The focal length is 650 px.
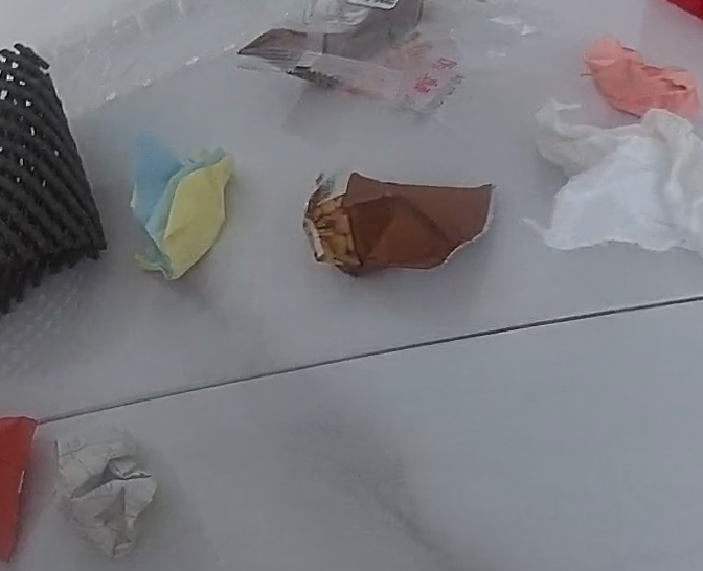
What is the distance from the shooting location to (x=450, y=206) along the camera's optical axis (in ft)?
0.72

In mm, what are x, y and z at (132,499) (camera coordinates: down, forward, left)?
(67, 194, 73)

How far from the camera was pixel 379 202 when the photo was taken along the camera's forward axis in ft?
0.72

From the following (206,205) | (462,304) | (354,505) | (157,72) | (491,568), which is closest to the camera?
(491,568)

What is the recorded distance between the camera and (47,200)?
25.3cm

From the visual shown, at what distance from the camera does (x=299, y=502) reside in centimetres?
19.1

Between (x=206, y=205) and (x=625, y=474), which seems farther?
(x=206, y=205)

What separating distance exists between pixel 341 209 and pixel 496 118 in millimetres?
81

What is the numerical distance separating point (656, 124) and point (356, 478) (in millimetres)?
154

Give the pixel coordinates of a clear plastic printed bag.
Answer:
[376,37]

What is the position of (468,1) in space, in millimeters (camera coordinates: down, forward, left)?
(-125, 258, -48)

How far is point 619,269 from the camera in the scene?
0.20 meters

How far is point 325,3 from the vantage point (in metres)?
0.25

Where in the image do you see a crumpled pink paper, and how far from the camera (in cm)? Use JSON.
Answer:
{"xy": [641, 82], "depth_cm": 22.1}

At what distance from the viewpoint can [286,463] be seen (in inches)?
7.84

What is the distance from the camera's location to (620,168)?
18.8 cm

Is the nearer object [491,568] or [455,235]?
[491,568]

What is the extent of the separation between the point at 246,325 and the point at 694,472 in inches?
6.23

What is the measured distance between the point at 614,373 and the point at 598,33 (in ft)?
0.57

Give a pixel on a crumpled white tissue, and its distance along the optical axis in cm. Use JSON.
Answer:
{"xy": [658, 192], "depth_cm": 18.8}
